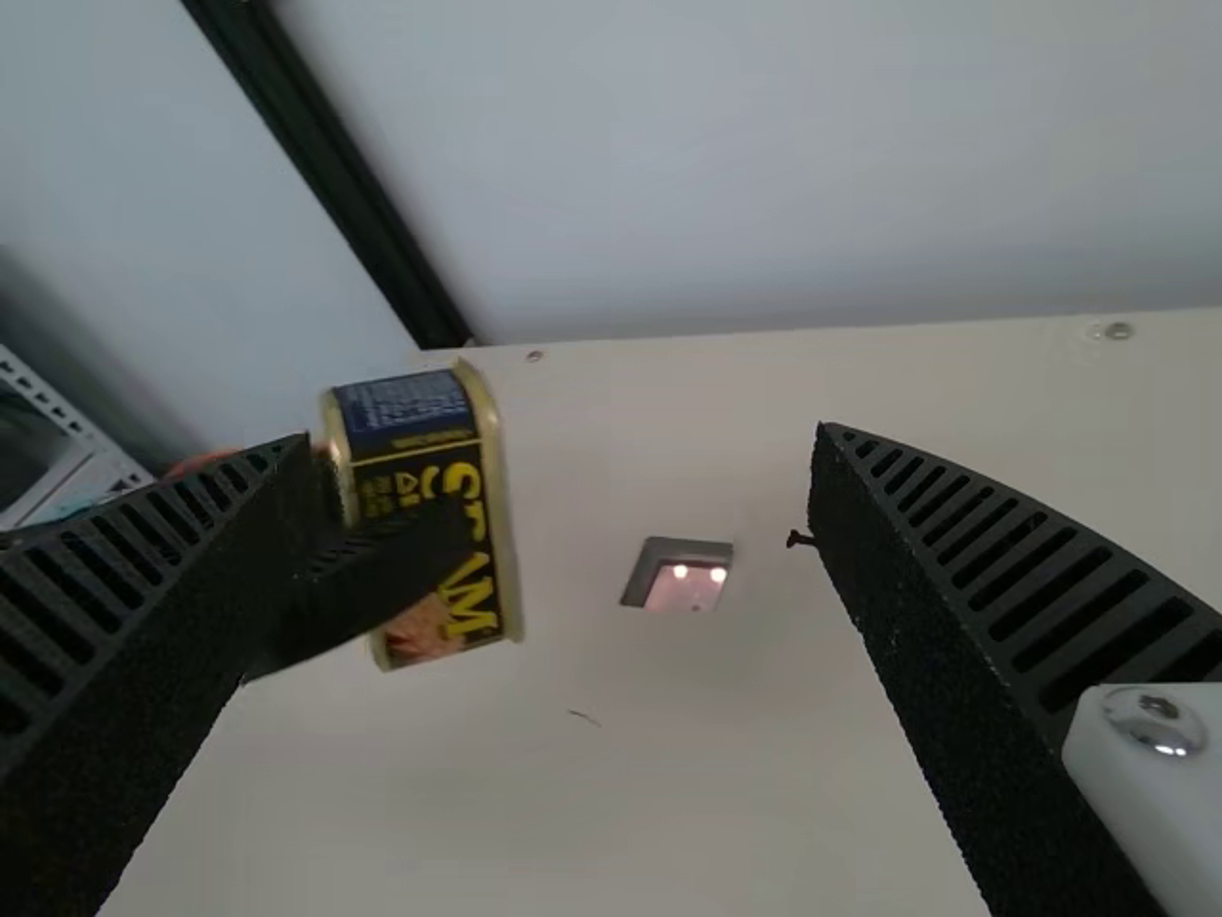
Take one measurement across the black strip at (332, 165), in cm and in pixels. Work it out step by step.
Real span ~ 5.3 cm
Endpoints: (308, 182), (357, 149)
Span in the image = sqrt((357 - 308)**2 + (182 - 149)**2) = 59 px
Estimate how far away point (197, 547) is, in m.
0.090
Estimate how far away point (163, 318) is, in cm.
99.9
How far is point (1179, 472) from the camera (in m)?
0.375
